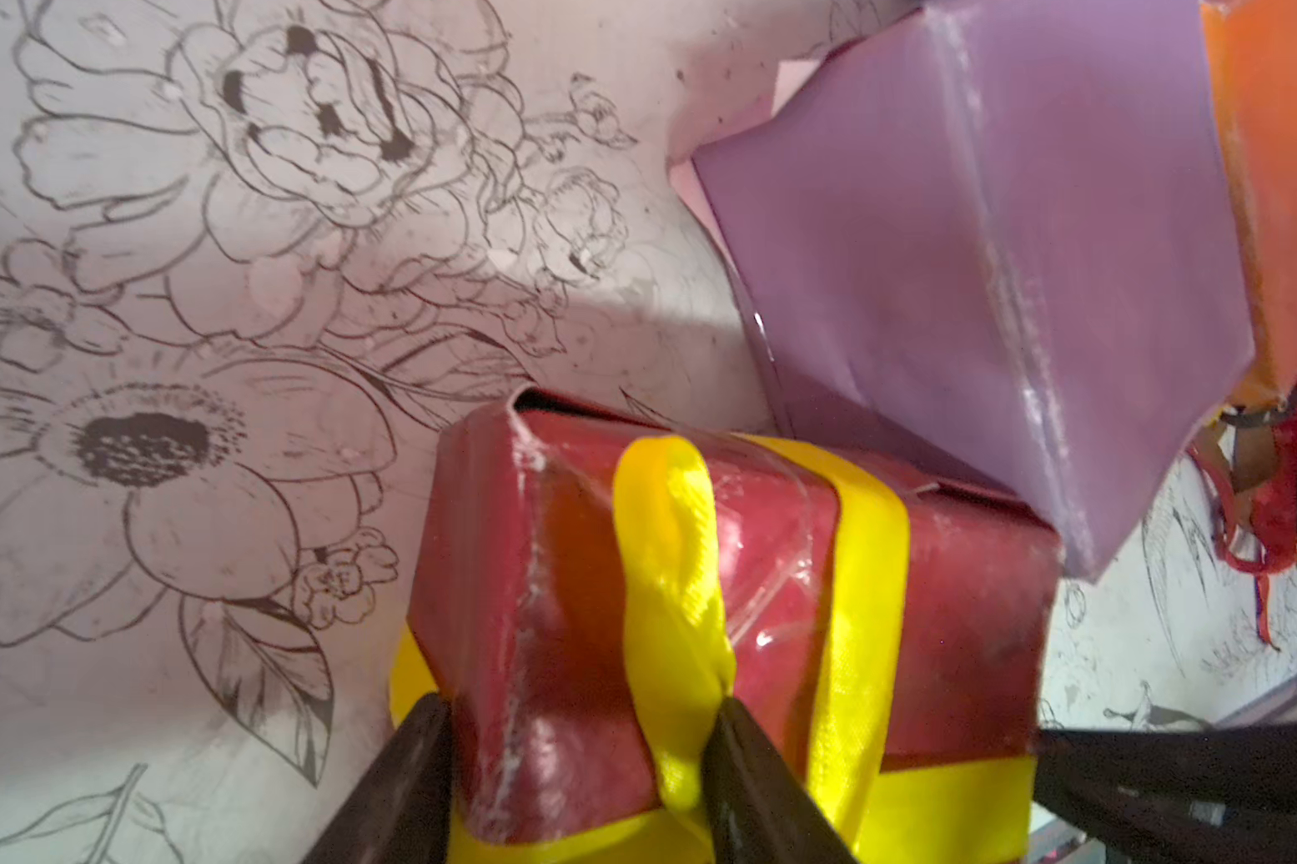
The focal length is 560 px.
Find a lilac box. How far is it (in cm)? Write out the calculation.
Pixel: (969, 218)
Edge pixels: (915, 12), (1087, 576)
Apparent span = √((1087 - 915)² + (576 - 12)²) = 590 px
Actual span ≈ 12.3 cm
Distance = focal length · actual span / apparent span = 560 · 12.3 / 590 = 11.7 cm
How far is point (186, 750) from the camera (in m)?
0.124
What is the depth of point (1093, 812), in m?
0.127
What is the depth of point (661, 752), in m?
0.079
